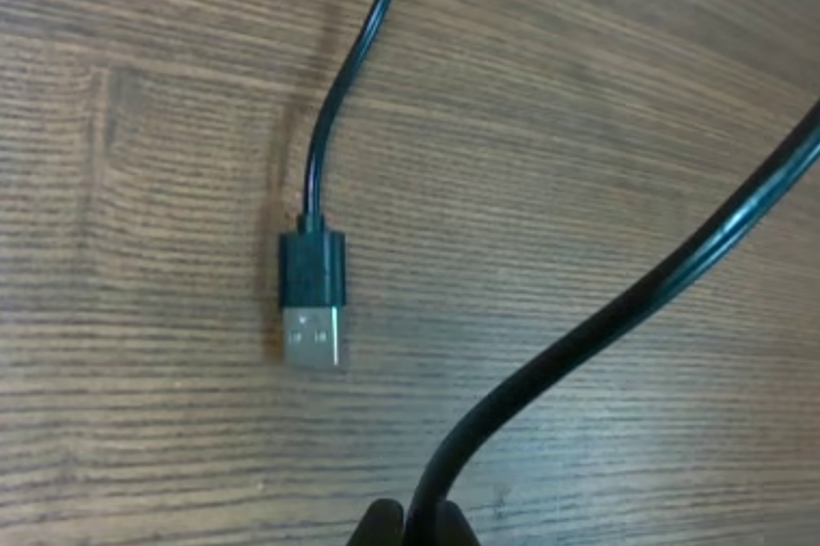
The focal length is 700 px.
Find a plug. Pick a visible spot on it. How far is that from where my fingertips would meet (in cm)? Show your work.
Where the fingertips would meet: at (412, 536), depth ≈ 9.5 cm
Plug: at (316, 244), depth ≈ 15.1 cm
Ahead = object depth - fingertip depth = 15.1 - 9.5 = 5.6 cm
Right of the fingertips ≈ -2.1 cm
Down from the fingertips ≈ -4.3 cm
Total distance = √(ahead² + right² + down²) = √(5.6² + (-2.1)² + (-4.3)²) = 7.4 cm
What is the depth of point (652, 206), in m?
0.216
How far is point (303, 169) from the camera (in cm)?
15.7
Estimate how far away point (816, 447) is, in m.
0.257
